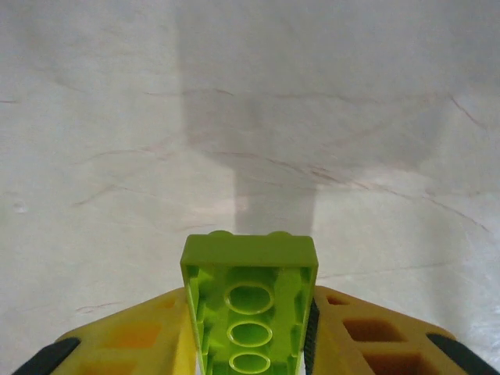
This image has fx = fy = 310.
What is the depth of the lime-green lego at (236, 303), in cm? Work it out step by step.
Actual span ≈ 3.0 cm
Endpoints: (189, 303), (310, 303)
Apparent span = 310 - 189 = 121 px
Distance from the camera = focal length * actual span / apparent span = 310 * 3.0 / 121 = 7.7 cm
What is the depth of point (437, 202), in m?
0.12
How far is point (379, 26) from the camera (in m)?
0.09
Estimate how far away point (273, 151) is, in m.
0.12
